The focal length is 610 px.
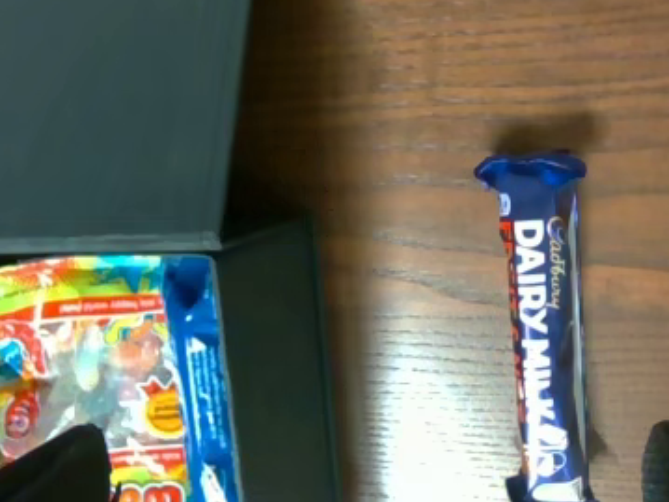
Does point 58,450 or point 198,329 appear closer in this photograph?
point 58,450

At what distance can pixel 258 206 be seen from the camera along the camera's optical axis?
266 mm

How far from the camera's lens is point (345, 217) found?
0.834 feet

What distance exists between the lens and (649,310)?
0.726 feet

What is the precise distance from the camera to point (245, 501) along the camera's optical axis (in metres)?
0.20

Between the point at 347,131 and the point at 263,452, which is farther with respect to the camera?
the point at 347,131

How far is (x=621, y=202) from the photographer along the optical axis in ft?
0.71

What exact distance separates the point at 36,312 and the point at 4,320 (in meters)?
0.02

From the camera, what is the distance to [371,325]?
0.26 meters

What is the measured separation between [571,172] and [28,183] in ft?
0.62

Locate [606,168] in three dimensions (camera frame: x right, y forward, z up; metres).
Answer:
(0.100, 0.217, 0.030)

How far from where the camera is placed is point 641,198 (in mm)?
215

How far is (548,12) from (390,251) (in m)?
0.11

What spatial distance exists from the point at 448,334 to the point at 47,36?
0.20 metres

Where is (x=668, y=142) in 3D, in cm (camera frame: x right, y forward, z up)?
(11.9, 20.8, 3.9)

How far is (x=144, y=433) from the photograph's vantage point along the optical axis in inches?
11.32

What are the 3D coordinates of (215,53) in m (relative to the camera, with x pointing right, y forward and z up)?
(-0.039, 0.202, 0.066)

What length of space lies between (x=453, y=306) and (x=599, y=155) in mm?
81

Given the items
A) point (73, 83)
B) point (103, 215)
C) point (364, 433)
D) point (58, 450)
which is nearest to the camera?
point (58, 450)

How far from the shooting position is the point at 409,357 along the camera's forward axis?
0.26 meters

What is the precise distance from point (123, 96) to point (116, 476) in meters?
0.18

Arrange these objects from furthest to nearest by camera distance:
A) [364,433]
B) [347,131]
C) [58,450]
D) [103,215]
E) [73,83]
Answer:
[364,433]
[347,131]
[73,83]
[103,215]
[58,450]

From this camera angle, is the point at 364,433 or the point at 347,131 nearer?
the point at 347,131
